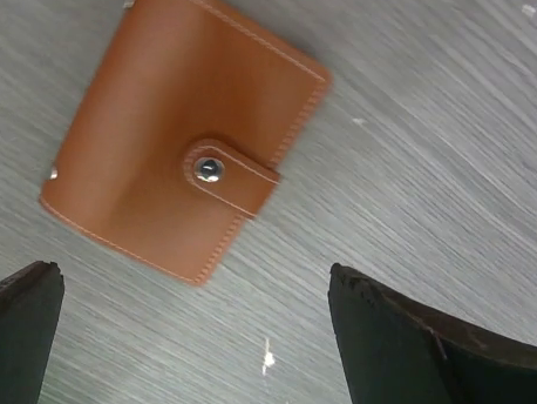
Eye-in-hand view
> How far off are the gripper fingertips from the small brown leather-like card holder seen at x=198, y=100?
0.065 meters.
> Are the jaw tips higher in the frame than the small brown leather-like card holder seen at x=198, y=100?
No.
